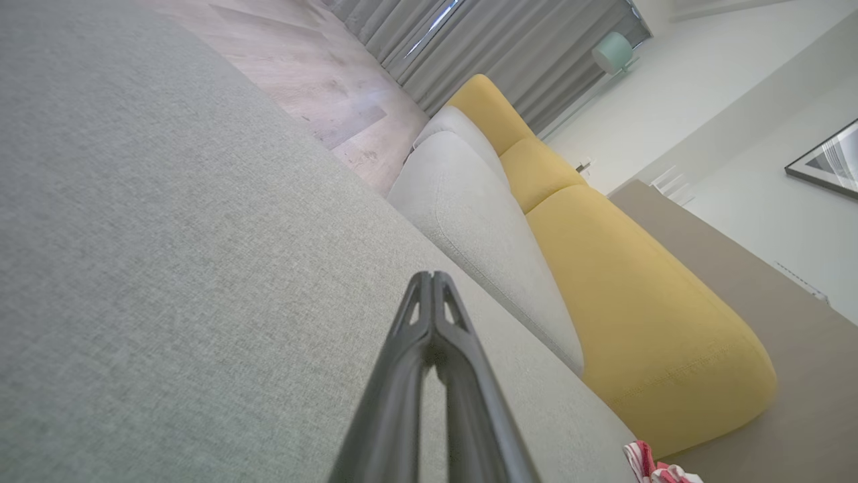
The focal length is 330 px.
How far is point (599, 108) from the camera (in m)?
2.699
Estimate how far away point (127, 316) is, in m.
0.129
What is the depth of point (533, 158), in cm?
209.9
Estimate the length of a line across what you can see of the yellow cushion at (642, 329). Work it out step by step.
True size ≈ 110.9 cm
Edge pixels: (530, 211), (736, 427)
Size in pixels = √((736 - 530)² + (427 - 211)²) = 298 px
